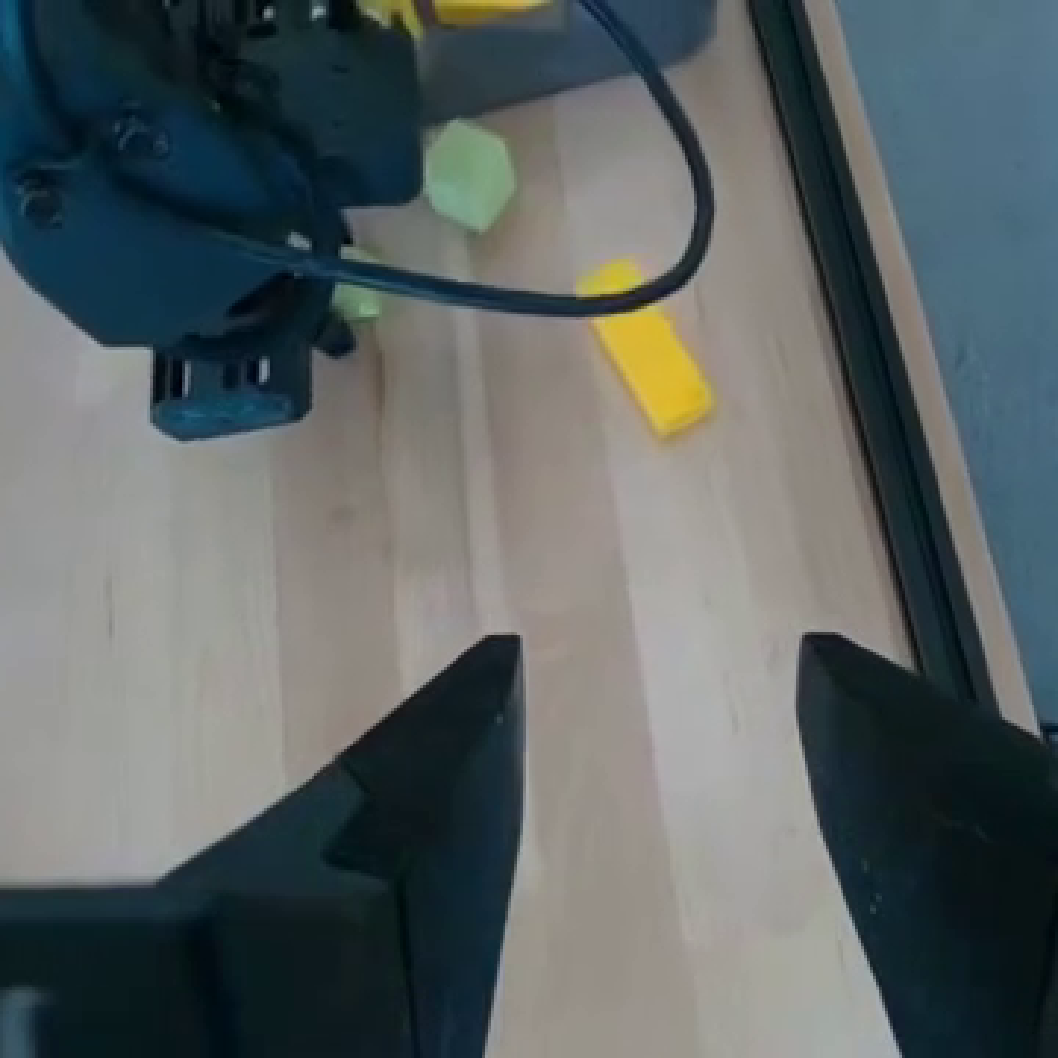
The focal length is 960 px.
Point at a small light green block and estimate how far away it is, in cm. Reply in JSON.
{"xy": [468, 160], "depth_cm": 41.0}
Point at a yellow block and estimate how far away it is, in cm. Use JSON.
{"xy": [639, 336], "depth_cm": 39.3}
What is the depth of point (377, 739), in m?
0.08
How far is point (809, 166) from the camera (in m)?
0.41
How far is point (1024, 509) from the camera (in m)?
1.11
